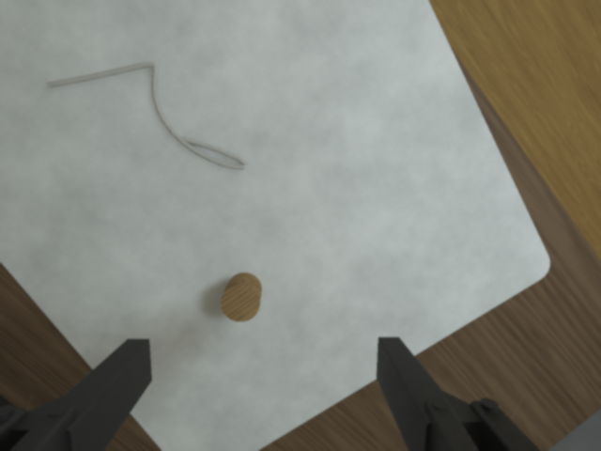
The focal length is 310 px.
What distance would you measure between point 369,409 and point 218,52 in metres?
0.365

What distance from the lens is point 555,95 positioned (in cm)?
111.7

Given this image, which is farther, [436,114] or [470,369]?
[470,369]

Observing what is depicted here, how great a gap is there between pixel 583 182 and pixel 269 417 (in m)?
1.436

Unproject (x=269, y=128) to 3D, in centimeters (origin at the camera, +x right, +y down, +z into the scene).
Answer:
(-2.7, -8.3, 26.9)

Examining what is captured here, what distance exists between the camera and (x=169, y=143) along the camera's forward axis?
265 millimetres

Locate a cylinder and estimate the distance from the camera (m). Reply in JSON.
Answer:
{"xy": [241, 297], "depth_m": 0.258}

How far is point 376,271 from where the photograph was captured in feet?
0.978

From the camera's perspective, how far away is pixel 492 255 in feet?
0.998

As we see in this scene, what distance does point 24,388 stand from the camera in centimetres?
29.4

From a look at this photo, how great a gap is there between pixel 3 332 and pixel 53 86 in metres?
0.221

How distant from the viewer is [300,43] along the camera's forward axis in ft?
0.853

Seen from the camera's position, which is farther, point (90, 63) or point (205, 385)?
point (205, 385)

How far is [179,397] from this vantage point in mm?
305

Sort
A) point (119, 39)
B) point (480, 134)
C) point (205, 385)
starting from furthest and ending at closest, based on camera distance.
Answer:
1. point (205, 385)
2. point (480, 134)
3. point (119, 39)

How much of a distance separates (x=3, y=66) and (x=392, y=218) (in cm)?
34.2

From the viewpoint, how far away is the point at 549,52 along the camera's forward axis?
42.92 inches

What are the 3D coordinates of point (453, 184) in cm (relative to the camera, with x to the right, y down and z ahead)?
(14.0, -3.8, 29.0)
